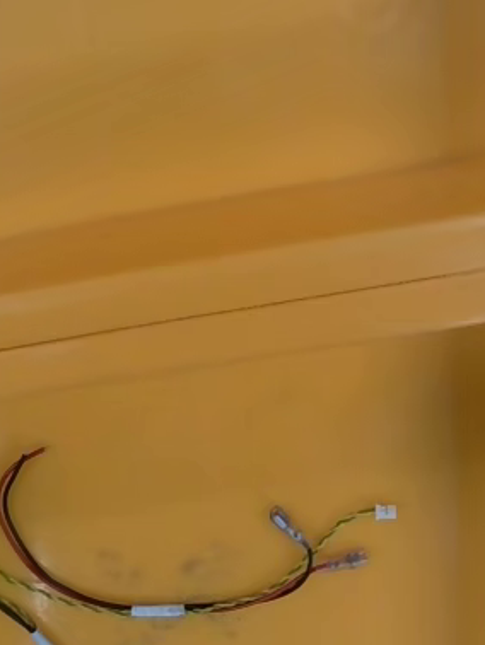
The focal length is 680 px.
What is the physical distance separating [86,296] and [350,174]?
10.7 cm

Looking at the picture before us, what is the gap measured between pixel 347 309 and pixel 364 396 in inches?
3.45

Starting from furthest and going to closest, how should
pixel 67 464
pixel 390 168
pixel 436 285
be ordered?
1. pixel 67 464
2. pixel 390 168
3. pixel 436 285

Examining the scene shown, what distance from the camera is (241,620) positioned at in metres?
0.295

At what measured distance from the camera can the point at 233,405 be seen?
0.856 ft

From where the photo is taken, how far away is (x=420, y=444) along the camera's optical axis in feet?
0.897

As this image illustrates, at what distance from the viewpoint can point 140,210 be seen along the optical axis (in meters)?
0.235

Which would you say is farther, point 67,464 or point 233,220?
point 67,464

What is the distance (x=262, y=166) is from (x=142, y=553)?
0.542 ft

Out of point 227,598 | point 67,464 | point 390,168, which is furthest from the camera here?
point 227,598

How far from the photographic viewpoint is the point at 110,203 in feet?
0.766

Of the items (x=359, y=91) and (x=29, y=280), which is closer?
(x=29, y=280)

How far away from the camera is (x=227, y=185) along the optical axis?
0.771 ft

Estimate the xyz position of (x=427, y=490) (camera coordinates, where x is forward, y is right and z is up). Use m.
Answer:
(0.280, 0.076, -0.069)

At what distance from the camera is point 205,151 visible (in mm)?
231

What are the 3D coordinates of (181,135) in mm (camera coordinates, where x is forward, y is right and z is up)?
(229, -21, 62)

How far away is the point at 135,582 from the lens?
11.17 inches

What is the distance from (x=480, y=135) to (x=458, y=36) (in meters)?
0.032

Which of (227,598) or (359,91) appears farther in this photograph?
(227,598)

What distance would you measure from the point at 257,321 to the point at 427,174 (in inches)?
3.49

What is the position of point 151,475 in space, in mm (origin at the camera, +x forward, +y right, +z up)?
(267, -37, -62)

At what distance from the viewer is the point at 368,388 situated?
26.3cm

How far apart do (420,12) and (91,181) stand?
0.388 feet
